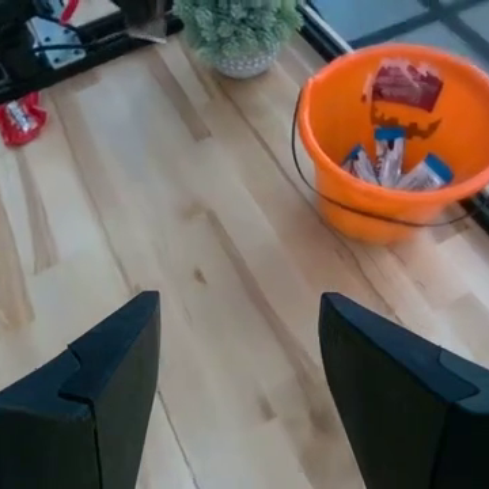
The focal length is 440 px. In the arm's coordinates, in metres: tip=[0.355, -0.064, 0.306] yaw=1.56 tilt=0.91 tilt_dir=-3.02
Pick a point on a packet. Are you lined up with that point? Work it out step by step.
Packet: at (429, 175)
Going straight down, the gripper lands at: (281, 449)
Offset right in the picture ≈ 0.161 m
Offset up in the picture ≈ 0.232 m
Picture right, in the arm's axes = (cos(yaw), sin(yaw)) = (cos(1.56), sin(1.56)) = (0.011, 1.000)
Picture up, in the arm's axes = (-sin(yaw), cos(yaw)) = (-1.000, 0.011)
Move = offset right × picture right + offset up × picture up = 0.161 × (0.011, 1.000) + 0.232 × (-1.000, 0.011) = (-0.230, 0.164) m
Target = tip + move = (0.355, -0.064) + (-0.230, 0.164) = (0.125, 0.100) m
Length of the move = √((-0.230)² + 0.164²) = 0.282 m
Lined up (within 0.02 m)? 0.282 ≥ 0.02, so no
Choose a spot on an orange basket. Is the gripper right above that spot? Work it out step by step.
Orange basket: at (469, 131)
Going straight down, the gripper lands at: (281, 449)
Offset right in the picture ≈ 0.186 m
Offset up in the picture ≈ 0.245 m
Picture right, in the arm's axes = (cos(yaw), sin(yaw)) = (cos(1.56), sin(1.56)) = (0.011, 1.000)
Picture up, in the arm's axes = (-sin(yaw), cos(yaw)) = (-1.000, 0.011)
Move = offset right × picture right + offset up × picture up = 0.186 × (0.011, 1.000) + 0.245 × (-1.000, 0.011) = (-0.243, 0.189) m
Target = tip + move = (0.355, -0.064) + (-0.243, 0.189) = (0.112, 0.125) m
Length of the move = √((-0.243)² + 0.189²) = 0.308 m
Lined up (within 0.02 m)? 0.308 ≥ 0.02, so no
